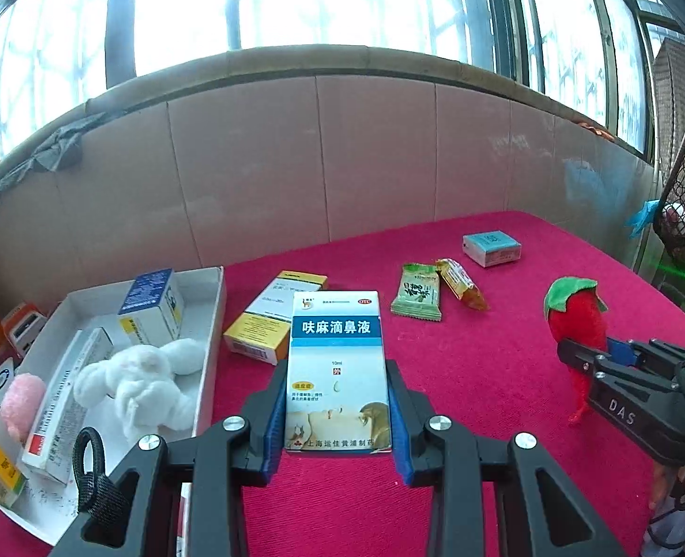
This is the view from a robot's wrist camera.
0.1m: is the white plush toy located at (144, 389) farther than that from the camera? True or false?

True.

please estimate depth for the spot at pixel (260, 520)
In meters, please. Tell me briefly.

Close to 0.125m.

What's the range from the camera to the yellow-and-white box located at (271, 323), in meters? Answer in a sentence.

The yellow-and-white box located at (271, 323) sits about 0.251m away.

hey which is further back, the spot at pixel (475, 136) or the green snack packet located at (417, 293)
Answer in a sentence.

It's the spot at pixel (475, 136).

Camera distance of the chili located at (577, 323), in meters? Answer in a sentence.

Its depth is about 0.156m.

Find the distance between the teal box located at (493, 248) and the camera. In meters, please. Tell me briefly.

0.343m from the camera.

